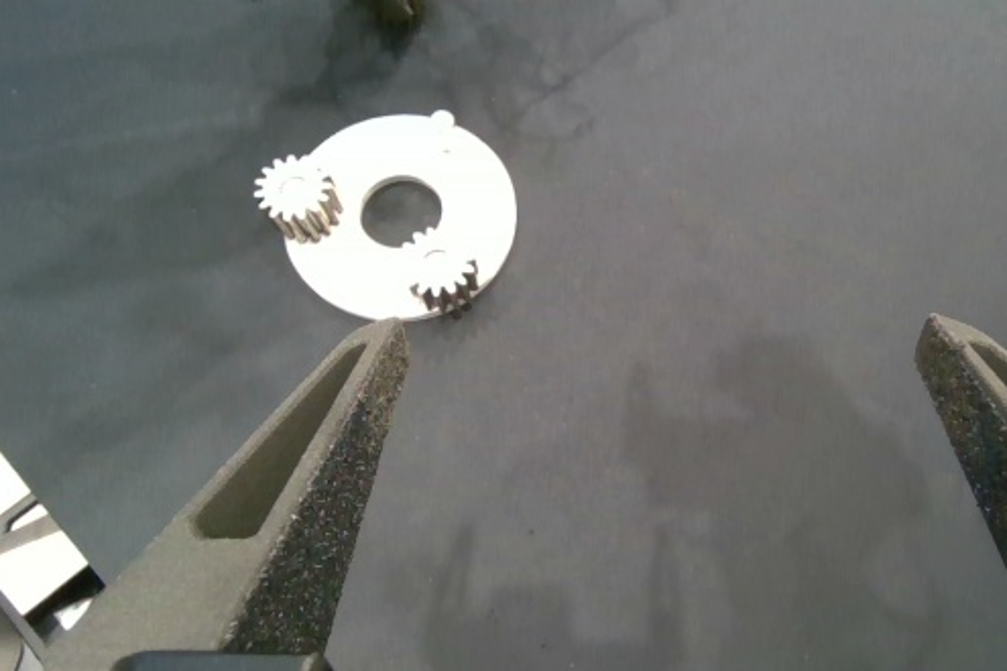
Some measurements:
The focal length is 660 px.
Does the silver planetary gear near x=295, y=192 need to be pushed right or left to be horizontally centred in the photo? right
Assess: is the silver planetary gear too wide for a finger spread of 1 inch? Yes.
